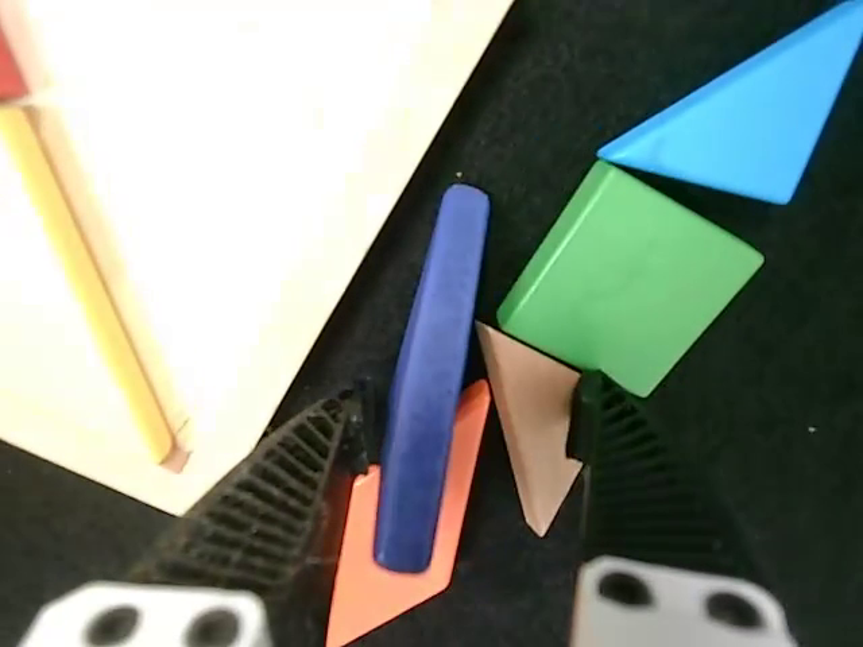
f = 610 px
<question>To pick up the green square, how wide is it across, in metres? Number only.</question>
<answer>0.035</answer>
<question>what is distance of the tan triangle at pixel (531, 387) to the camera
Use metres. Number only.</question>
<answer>0.121</answer>
